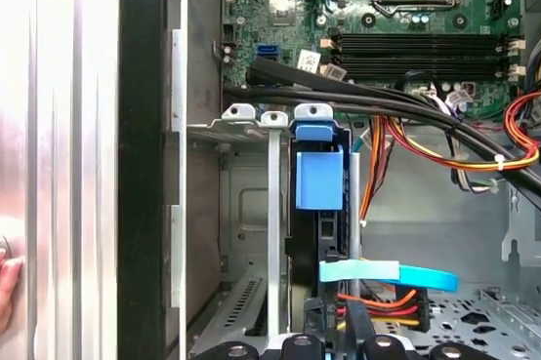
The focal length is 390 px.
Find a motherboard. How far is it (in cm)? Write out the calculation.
Position in the image: (388, 4)
Opposite edges: (224, 20), (520, 20)
Size in the image = 520 - 224 = 296 px
True size ~ 24.3 cm
Depth = focal length * true size / size in the image = 390 * 24.3 / 296 = 32.0 cm
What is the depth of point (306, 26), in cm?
31.7
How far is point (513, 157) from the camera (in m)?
0.234
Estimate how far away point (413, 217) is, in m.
0.330
